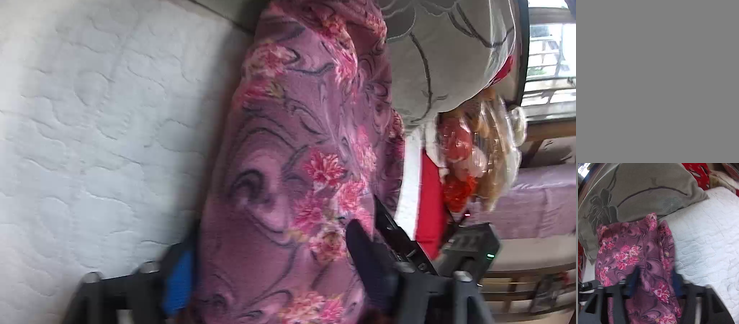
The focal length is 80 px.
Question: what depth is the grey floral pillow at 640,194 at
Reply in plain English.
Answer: Estimated at 148 mm.

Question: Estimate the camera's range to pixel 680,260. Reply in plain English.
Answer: It's 122 mm away.

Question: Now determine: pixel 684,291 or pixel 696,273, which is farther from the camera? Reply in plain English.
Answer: My answer is pixel 696,273.

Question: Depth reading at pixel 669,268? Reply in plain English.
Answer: Around 110 mm.

